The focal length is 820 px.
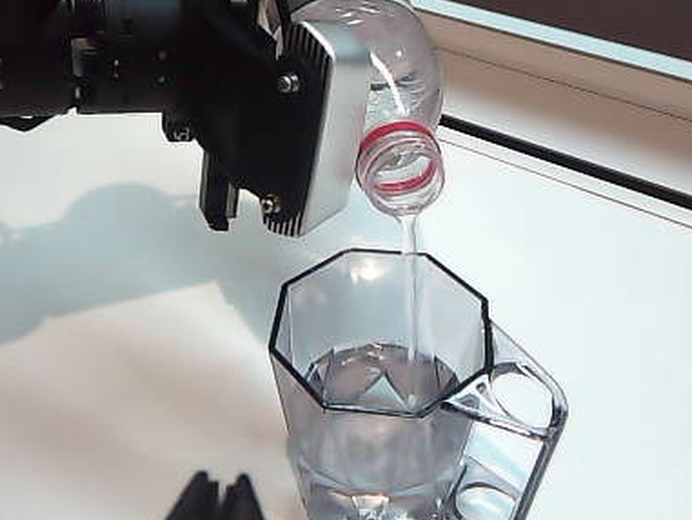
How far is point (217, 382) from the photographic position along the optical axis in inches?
16.16

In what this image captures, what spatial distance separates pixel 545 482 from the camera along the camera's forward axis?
0.375 m

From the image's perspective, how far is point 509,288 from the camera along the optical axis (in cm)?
45.9

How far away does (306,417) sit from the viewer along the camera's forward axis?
0.293 meters

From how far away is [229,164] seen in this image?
1.004ft

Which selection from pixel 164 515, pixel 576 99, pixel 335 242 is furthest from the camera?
pixel 576 99

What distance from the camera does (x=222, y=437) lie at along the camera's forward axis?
38.8 centimetres

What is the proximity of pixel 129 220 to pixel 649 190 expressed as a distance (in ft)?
1.050

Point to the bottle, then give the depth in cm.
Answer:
(375, 110), 28.1 cm

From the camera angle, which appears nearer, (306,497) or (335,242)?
(306,497)

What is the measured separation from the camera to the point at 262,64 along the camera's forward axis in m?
0.276

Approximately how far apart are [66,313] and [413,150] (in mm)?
243

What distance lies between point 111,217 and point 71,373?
4.70 inches

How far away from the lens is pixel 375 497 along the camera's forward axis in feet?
1.045

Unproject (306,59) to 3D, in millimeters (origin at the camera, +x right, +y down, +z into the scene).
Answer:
(-13, -64, 260)

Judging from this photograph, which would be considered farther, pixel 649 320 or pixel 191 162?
pixel 191 162

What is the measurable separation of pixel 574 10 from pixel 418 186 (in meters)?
0.379

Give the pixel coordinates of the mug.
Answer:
(411, 399)

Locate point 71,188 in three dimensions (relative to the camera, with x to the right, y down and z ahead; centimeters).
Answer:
(-17.6, -4.6, 52.0)
